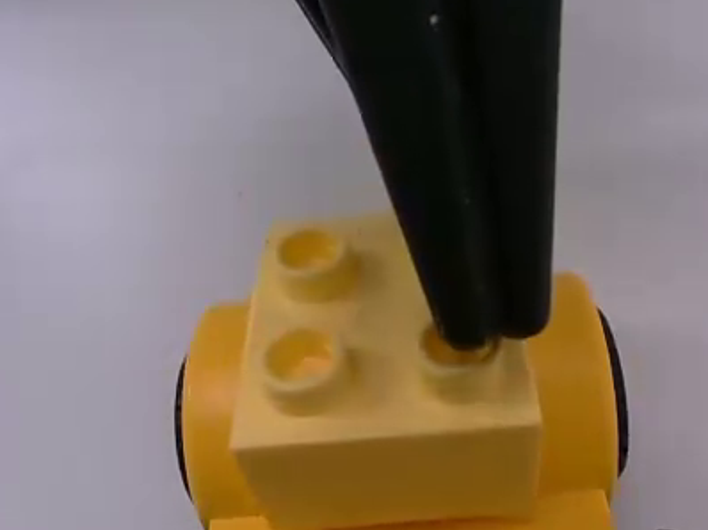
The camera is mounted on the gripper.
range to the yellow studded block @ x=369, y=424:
7 centimeters
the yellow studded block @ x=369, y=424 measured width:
3 centimeters
